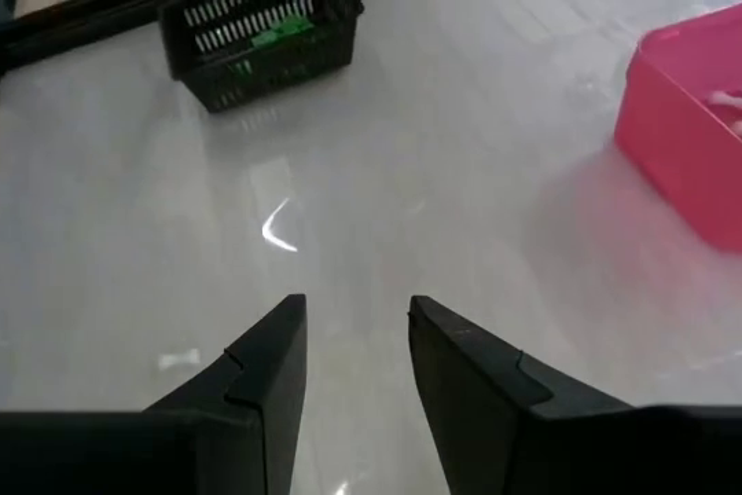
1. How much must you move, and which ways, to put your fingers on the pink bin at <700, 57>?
21.9 centimetres right, 6.8 centimetres up, 20.2 centimetres forward
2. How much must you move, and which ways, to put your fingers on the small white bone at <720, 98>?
25.2 centimetres right, 4.3 centimetres up, 21.6 centimetres forward
